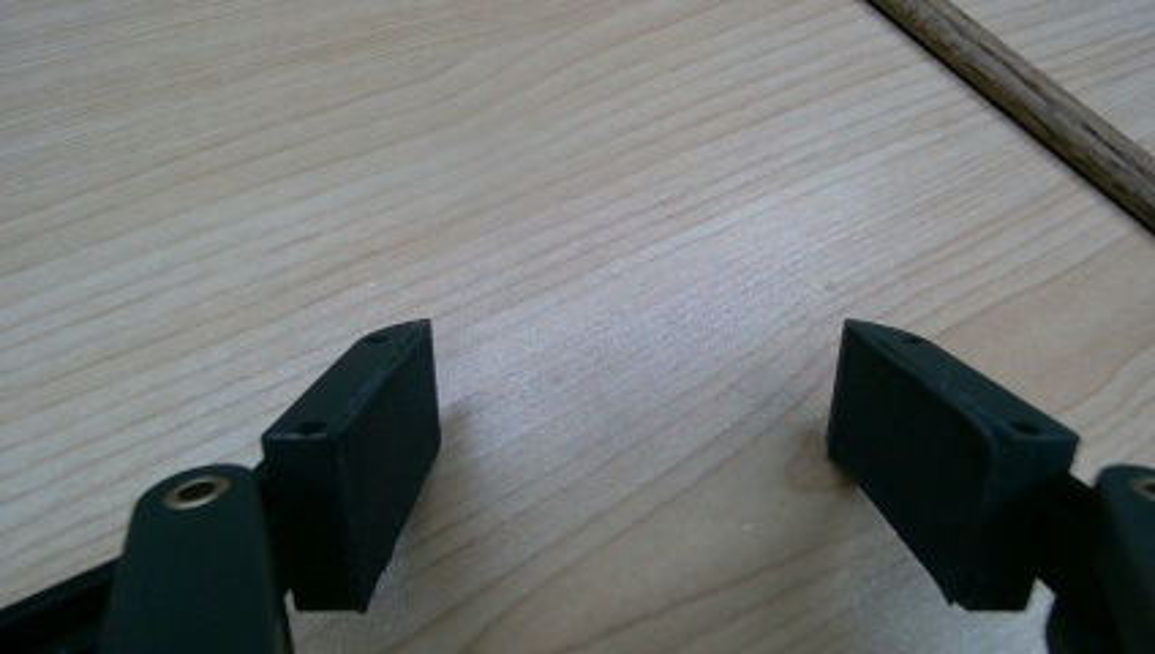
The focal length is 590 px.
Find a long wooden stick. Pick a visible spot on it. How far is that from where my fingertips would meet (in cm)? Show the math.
Where the fingertips would meet: at (628, 366), depth: about 11.4 cm
Long wooden stick: at (1047, 113), depth: about 14.0 cm
Ahead = object depth - fingertip depth = 14.0 - 11.4 = 2.6 cm
Right of the fingertips: about 10.3 cm
Down from the fingertips: about -5.9 cm
Total distance = sqrt(ahead^2 + right^2 + down^2) = sqrt(2.6^2 + 10.3^2 + (-5.9)^2) = 12.2 cm
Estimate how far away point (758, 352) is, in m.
0.115
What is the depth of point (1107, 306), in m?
0.121
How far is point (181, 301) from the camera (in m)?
0.120
